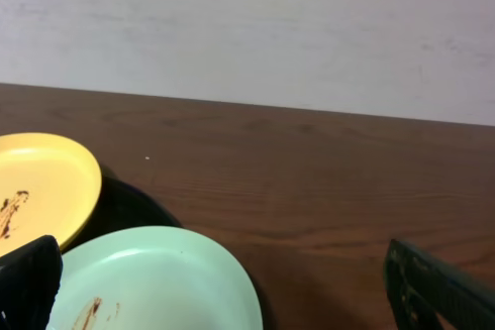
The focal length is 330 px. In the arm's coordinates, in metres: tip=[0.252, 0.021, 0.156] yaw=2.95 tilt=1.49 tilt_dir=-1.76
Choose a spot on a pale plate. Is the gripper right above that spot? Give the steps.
Pale plate: at (153, 279)
Spot straight below the gripper: below the picture
Error right in the picture ~ -0.053 m
Error up in the picture ~ 0.114 m
Picture right, in the arm's axes = (cos(yaw), sin(yaw)) = (cos(2.95), sin(2.95)) = (-0.982, 0.190)
Picture up, in the arm's axes = (-sin(yaw), cos(yaw)) = (-0.190, -0.982)
Move = error right * picture right + error up * picture up = -0.053 * (-0.982, 0.190) + 0.114 * (-0.190, -0.982) = (0.030, -0.122) m
Target = tip + move = (0.252, 0.021) + (0.030, -0.122) = (0.282, -0.101) m
Length of the move = sqrt(0.030**2 + (-0.122)**2) = 0.126 m
Lined up (within 0.02 m)? 0.126 >= 0.02, so no
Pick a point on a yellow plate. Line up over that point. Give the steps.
Yellow plate: at (9, 192)
Spot straight below the gripper: below the picture
Error right in the picture ~ -0.222 m
Error up in the picture ~ 0.210 m
Picture right, in the arm's axes = (cos(yaw), sin(yaw)) = (cos(2.95), sin(2.95)) = (-0.982, 0.190)
Picture up, in the arm's axes = (-sin(yaw), cos(yaw)) = (-0.190, -0.982)
Move = error right * picture right + error up * picture up = -0.222 * (-0.982, 0.190) + 0.210 * (-0.190, -0.982) = (0.178, -0.248) m
Target = tip + move = (0.252, 0.021) + (0.178, -0.248) = (0.430, -0.227) m
Length of the move = sqrt(0.178**2 + (-0.248)**2) = 0.305 m
Lined up to begin with (within 0.02 m)? 0.305 >= 0.02, so no
